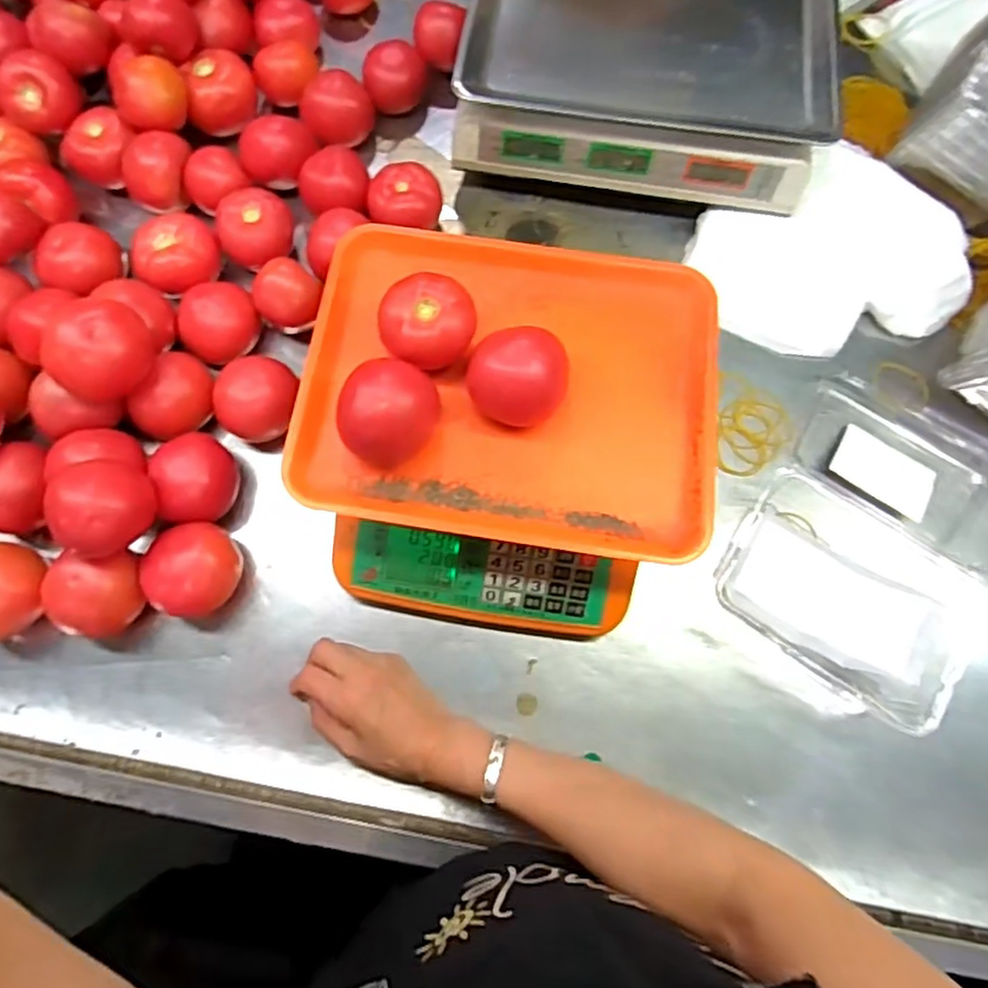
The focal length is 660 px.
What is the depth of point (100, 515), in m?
0.468
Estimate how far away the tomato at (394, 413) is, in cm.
44.9
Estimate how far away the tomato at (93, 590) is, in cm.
52.7
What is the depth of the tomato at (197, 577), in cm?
53.6
